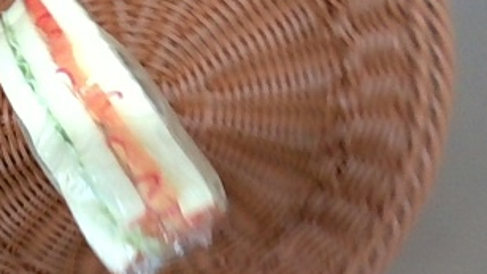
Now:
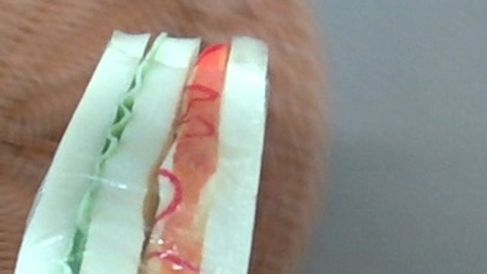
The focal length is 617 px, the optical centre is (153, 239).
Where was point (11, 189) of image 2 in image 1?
hidden
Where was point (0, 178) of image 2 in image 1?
hidden
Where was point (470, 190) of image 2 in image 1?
out of view
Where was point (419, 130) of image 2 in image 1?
out of view
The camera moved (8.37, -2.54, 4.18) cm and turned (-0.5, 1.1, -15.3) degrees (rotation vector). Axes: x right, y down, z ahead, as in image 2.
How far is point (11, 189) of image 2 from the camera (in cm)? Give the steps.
Same point in image 1: hidden, so can't triangulate
Depth by eye ≈ 29.2 cm
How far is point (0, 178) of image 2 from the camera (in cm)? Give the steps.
Same point in image 1: hidden, so can't triangulate
Depth by eye ≈ 29.1 cm
